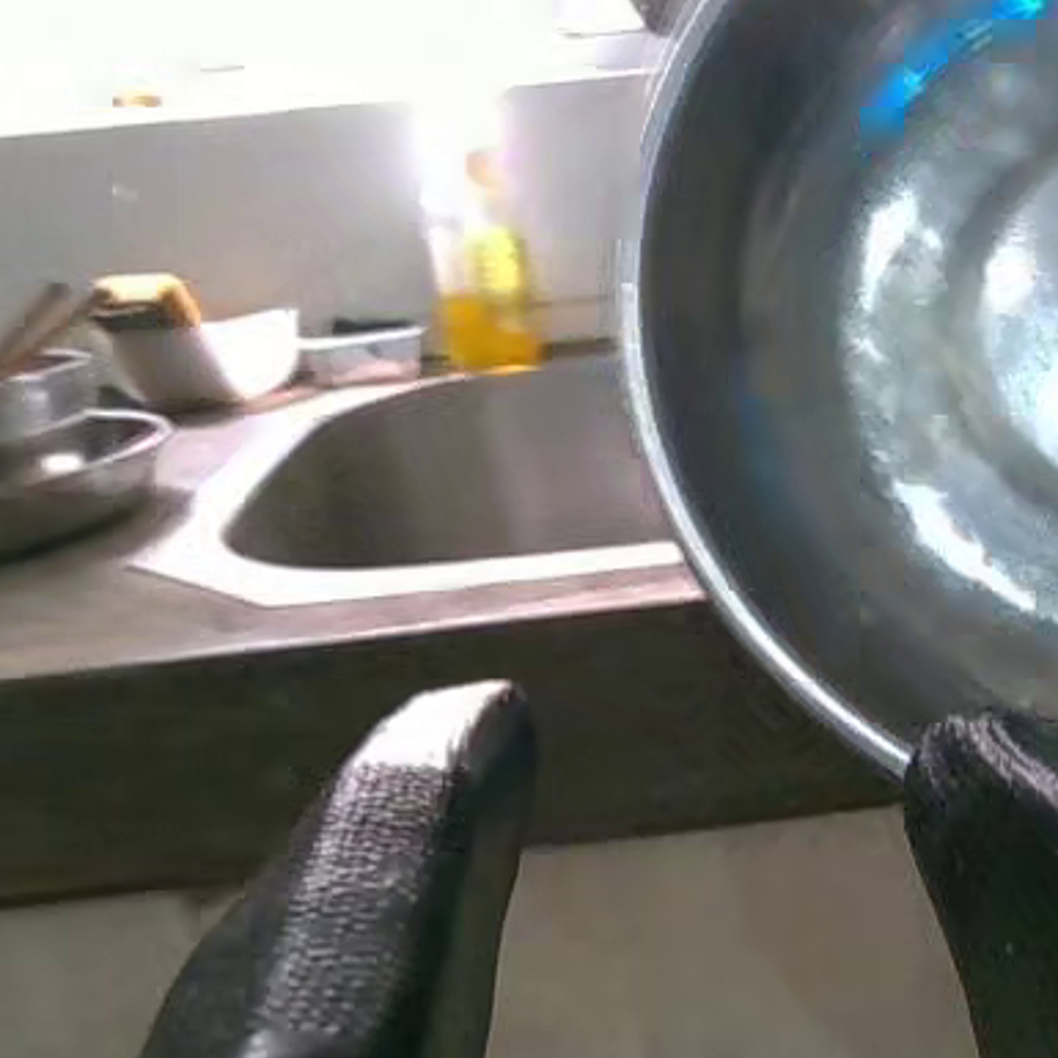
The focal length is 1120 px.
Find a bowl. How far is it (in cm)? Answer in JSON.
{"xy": [221, 361], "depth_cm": 74.4}
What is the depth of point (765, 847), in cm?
38.8
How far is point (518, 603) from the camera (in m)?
0.350
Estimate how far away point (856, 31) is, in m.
0.161
